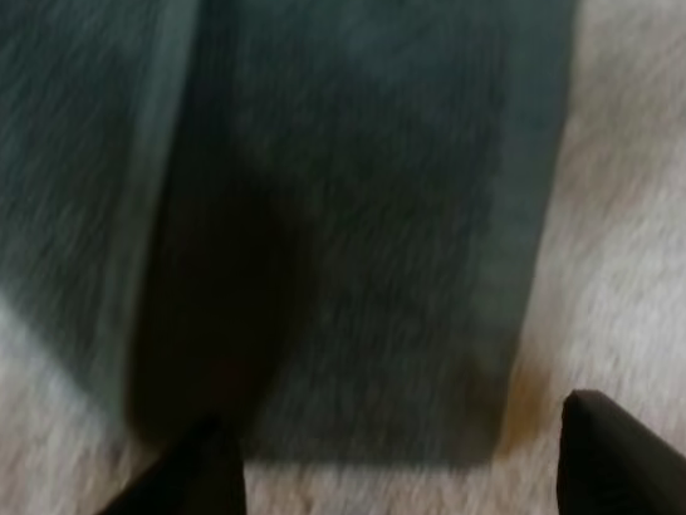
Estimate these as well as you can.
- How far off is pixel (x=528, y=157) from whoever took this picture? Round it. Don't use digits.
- Five inches.
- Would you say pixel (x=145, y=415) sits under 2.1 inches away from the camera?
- No.
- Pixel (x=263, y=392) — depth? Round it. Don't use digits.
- Four inches.
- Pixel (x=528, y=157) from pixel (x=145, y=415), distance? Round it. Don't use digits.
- Three inches.
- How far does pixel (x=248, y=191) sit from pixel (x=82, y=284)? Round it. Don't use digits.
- One inch.
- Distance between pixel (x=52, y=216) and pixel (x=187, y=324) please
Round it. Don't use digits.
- One inch.
